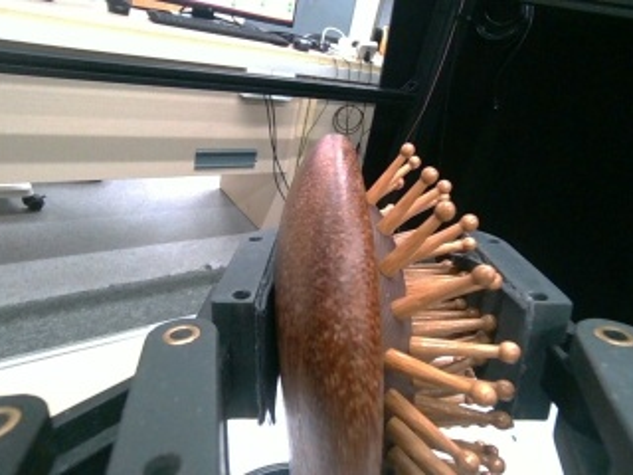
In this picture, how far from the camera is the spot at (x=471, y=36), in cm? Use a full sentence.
Along the camera's viewing axis, the spot at (x=471, y=36) is 120.1 cm out.
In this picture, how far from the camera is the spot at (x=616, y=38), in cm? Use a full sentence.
Along the camera's viewing axis, the spot at (x=616, y=38) is 99.1 cm out.
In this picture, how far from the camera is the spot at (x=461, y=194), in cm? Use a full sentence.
Along the camera's viewing axis, the spot at (x=461, y=194) is 145.9 cm out.
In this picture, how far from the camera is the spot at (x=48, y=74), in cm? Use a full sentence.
Along the camera's viewing axis, the spot at (x=48, y=74) is 76.9 cm out.
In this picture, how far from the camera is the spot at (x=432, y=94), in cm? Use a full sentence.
Along the camera's viewing axis, the spot at (x=432, y=94) is 123.3 cm out.
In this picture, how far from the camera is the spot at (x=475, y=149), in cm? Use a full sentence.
Along the camera's viewing axis, the spot at (x=475, y=149) is 139.0 cm out.
